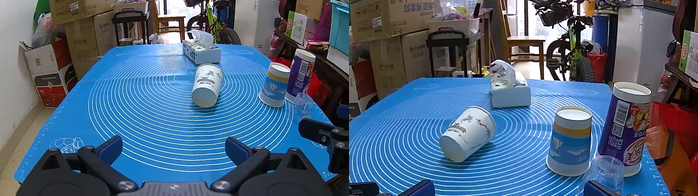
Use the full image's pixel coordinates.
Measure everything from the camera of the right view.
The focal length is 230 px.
To grasp the blue-and-white paper cup at (571,145), the gripper must open about 0.053 m.
The longest visible dimension of the blue-and-white paper cup at (571,145) is 0.095 m.
The tissue box at (510,92) and the purple tall cup at (626,129) differ in depth, and the closer of them is the purple tall cup.
The depth of the blue-and-white paper cup at (571,145) is 0.286 m.
